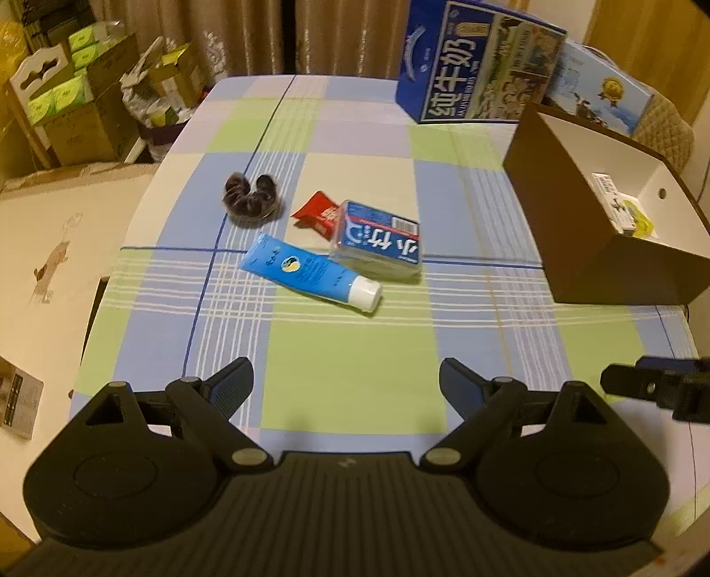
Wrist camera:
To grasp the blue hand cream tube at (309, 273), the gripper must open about 1.5 inches.
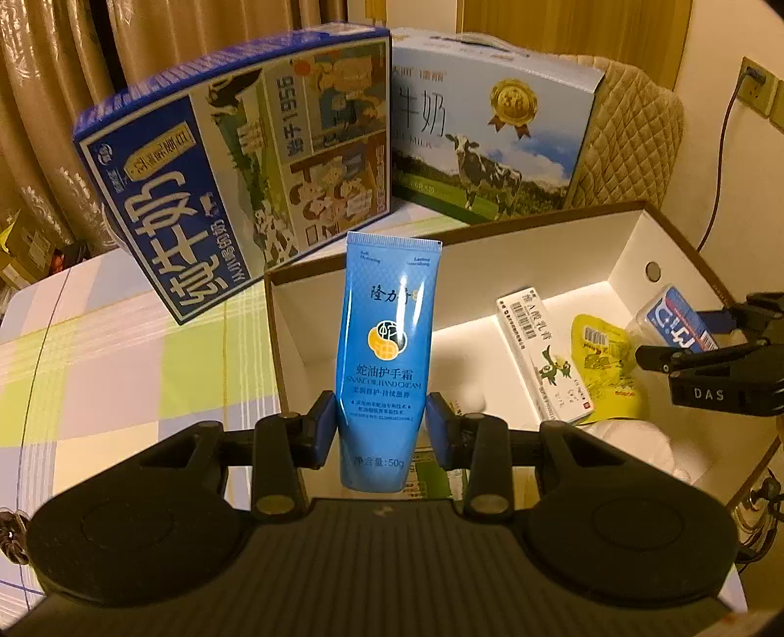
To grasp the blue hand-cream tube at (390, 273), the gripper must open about 1.5 inches.
